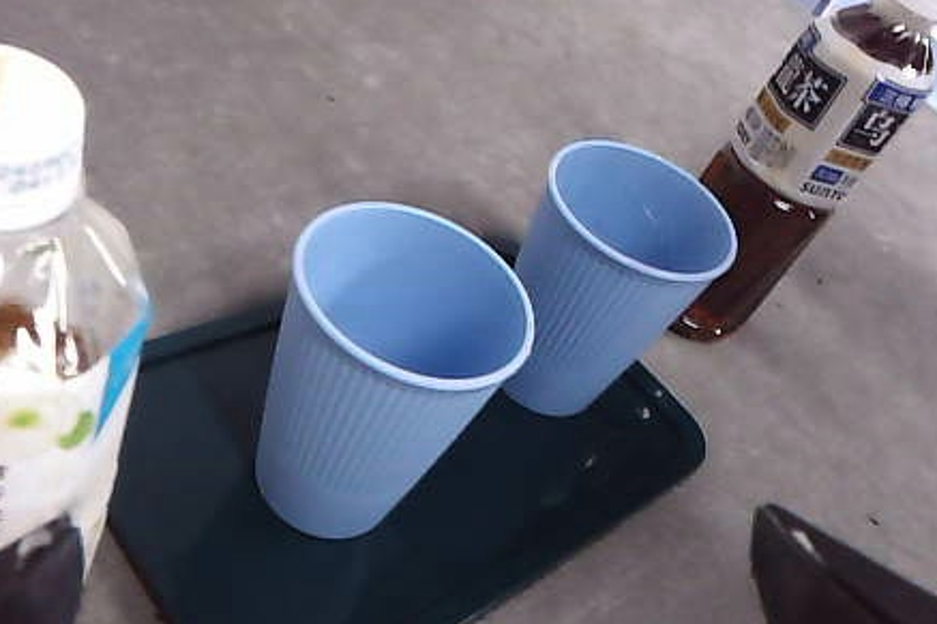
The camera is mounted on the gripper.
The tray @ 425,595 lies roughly 25 cm from the fingertips.
